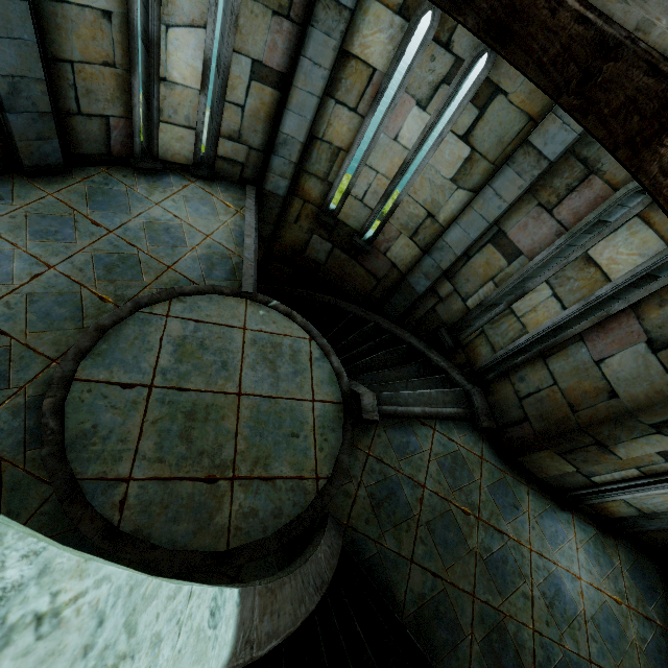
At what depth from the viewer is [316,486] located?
4.07 meters

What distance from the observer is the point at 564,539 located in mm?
5219

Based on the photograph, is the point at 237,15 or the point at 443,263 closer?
the point at 237,15

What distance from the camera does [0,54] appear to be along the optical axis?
11.8ft

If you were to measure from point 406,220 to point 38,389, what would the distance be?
233 inches

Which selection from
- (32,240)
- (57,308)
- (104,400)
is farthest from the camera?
(32,240)

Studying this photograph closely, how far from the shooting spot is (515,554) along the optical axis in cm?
471

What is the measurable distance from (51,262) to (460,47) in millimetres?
6055

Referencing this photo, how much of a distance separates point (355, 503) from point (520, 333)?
3.64m

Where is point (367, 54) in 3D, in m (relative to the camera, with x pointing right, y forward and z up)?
(0.49, 4.84, 4.05)

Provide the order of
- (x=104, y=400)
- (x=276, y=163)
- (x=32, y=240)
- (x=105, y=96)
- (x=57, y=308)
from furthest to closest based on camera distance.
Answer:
(x=276, y=163) → (x=105, y=96) → (x=32, y=240) → (x=57, y=308) → (x=104, y=400)

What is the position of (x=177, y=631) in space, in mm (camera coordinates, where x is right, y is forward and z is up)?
(-478, 1023, -913)

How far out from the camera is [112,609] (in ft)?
2.64

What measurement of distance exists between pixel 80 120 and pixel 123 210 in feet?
4.04

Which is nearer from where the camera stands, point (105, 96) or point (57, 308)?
point (57, 308)

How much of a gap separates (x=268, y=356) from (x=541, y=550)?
4.92m

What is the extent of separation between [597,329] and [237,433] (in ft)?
15.8

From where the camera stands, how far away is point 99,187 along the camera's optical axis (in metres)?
5.10

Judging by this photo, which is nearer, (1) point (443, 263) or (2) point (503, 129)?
(2) point (503, 129)

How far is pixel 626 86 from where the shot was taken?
1.92 metres

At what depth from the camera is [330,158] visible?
6043mm

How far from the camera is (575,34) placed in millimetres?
2053

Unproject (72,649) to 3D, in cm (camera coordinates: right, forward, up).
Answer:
(-56, 72, -68)
